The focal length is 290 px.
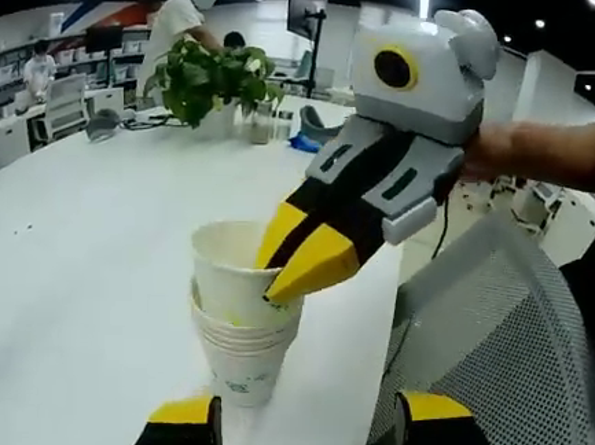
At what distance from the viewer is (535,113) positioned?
10.824 ft

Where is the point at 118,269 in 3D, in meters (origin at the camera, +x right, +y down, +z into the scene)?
(-0.231, 0.054, 0.319)

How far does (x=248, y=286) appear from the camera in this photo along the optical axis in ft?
0.471

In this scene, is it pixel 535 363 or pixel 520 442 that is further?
pixel 535 363

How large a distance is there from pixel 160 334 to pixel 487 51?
349mm

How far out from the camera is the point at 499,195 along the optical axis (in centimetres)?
302.0

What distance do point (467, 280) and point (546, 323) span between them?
12.4 cm

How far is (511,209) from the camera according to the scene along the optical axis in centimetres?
272.7

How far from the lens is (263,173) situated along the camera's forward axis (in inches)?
24.56

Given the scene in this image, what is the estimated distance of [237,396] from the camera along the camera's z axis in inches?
7.45

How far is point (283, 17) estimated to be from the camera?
469.2cm

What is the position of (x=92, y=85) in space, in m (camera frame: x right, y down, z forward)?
(-2.901, -2.070, 3.046)

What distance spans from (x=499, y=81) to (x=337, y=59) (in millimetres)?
3142

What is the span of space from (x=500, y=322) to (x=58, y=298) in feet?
1.593

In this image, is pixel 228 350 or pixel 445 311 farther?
pixel 445 311

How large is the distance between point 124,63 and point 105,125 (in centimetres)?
499.2

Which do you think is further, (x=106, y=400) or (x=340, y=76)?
(x=340, y=76)

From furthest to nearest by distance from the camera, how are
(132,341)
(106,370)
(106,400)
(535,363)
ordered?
(132,341) > (106,370) > (106,400) > (535,363)

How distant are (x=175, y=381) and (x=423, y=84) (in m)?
0.290

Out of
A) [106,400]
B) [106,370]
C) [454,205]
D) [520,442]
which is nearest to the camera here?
[520,442]

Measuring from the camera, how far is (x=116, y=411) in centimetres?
17.3

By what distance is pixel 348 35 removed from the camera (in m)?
4.790

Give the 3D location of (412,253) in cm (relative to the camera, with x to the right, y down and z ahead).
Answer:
(77.9, 19.5, 184.7)
